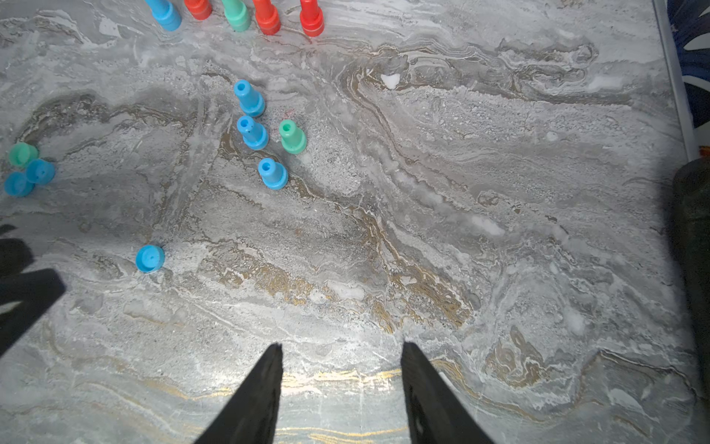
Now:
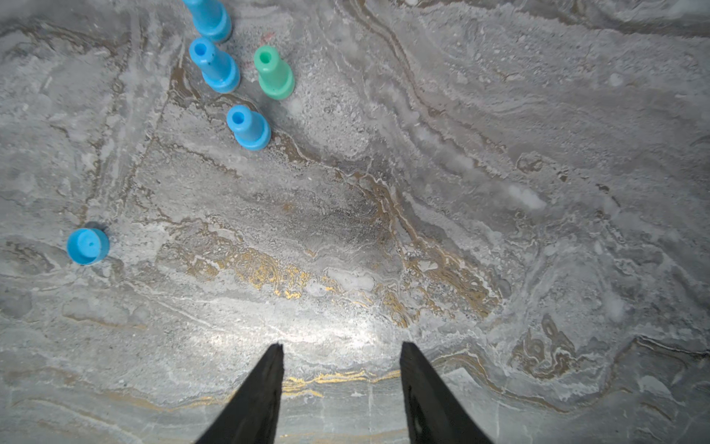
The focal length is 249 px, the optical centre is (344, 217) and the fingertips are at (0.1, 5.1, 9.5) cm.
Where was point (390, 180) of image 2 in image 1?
[377, 212]
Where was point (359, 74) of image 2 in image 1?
[354, 136]
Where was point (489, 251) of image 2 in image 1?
[459, 269]
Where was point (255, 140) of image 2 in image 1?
[276, 182]
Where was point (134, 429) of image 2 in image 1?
[164, 414]
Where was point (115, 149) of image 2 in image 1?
[177, 189]
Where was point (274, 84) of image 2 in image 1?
[292, 143]
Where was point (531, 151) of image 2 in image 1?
[489, 190]
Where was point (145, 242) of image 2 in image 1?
[190, 256]
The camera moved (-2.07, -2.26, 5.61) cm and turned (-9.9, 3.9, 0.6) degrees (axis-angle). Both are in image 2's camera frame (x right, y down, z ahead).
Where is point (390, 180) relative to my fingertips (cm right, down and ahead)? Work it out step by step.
Match in image 1: (377, 212)
Lens distortion: small
Without the rotation = (377, 212) rotated by (9.9, -3.9, -0.6) degrees = (360, 168)
Parallax in x = 360 − 390 = -30 px
Pixels from centre = 360 − 344 = 16 px
Depth = (focal length × move right − pixels from centre × move ahead) / parallax = (249 × (-2.07) − 16 × 5.61) / (-30) = (-515.43 − 89.76) / (-30) = -605.19 / (-30) = 20.2 cm
Right of the camera ≈ 3.7 cm
Down from the camera ≈ -2.8 cm
From the fingertips = (right, down, depth) − fingertips = (3.7, -2.8, 20.2) − (0.1, 5.1, 9.5) = (3.6, -7.9, 10.7) cm
Would closing now pinch that exact spot? no
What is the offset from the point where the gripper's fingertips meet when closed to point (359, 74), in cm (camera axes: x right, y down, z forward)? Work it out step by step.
Match in image 1: (354, 136)
Lens distortion: small
Without the rotation = (354, 136) rotated by (9.9, -3.9, -0.6) degrees = (336, 85)
Parallax in x = 336 − 359 = -23 px
Pixels from centre = 336 − 344 = -8 px
Depth = (focal length × move right − pixels from centre × move ahead) / parallax = (249 × (-2.07) − (-8) × 5.61) / (-23) = (-515.43 − (-44.88)) / (-23) = -470.55 / (-23) = 20.5 cm
Right of the camera ≈ 1.3 cm
Down from the camera ≈ -10.9 cm
From the fingertips = (right, down, depth) − fingertips = (1.3, -10.9, 20.5) − (0.1, 5.1, 9.5) = (1.2, -16.0, 11.0) cm
Would closing now pinch that exact spot? no
